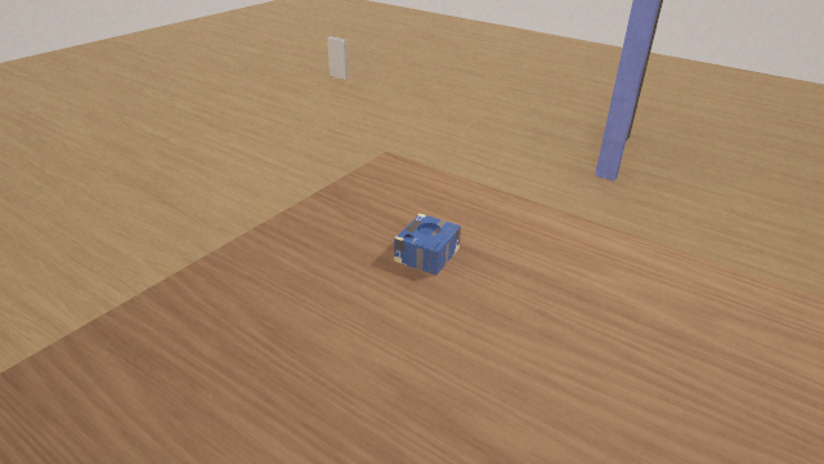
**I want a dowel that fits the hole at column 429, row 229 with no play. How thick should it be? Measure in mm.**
34 millimeters

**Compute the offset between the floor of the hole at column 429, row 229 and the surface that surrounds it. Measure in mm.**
8 millimeters

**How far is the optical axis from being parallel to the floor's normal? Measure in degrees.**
56°

